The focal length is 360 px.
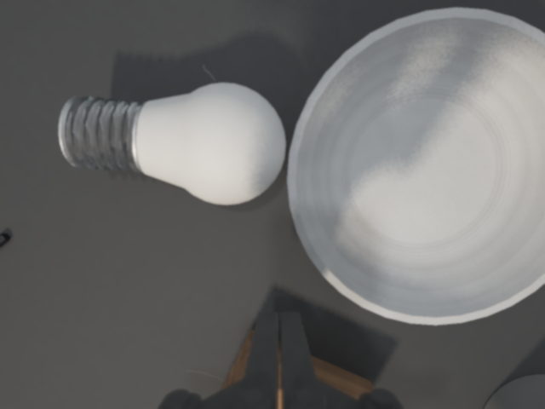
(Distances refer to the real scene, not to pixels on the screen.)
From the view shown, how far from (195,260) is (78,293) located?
2.19 inches

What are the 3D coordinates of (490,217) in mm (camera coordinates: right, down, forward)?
(90, 5, 148)

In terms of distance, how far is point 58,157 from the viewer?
0.151 meters

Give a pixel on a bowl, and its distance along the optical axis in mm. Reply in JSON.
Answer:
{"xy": [427, 167], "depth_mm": 147}

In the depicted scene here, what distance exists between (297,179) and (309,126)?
1.9cm

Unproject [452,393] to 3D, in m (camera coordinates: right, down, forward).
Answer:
(0.085, 0.089, 0.168)

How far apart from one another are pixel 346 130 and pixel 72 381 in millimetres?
169

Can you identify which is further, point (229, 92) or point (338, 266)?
point (338, 266)

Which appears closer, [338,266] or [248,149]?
[248,149]

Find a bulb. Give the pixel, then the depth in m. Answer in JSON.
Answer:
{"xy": [181, 140], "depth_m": 0.111}

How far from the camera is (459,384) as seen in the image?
167mm

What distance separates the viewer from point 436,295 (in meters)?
0.143

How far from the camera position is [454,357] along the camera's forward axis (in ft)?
0.541

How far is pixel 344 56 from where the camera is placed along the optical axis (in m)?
0.121

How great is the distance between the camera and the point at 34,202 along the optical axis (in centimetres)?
15.4

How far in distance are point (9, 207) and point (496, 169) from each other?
0.677ft

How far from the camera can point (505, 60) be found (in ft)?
0.424

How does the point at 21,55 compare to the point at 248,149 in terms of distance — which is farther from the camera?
the point at 21,55

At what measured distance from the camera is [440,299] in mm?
142
